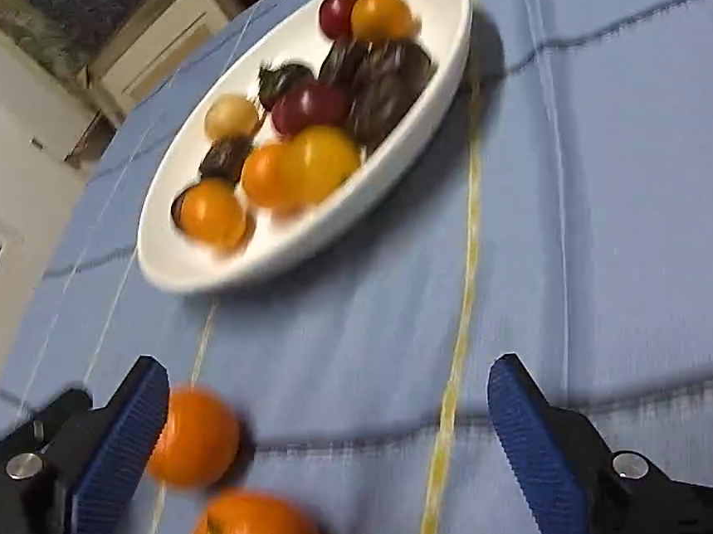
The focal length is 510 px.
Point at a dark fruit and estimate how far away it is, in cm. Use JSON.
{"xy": [278, 74], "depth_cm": 33.4}
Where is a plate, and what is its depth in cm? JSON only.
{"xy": [177, 264], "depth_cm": 29.5}
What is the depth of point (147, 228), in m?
0.330
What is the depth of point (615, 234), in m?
0.149
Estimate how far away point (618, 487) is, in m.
0.065
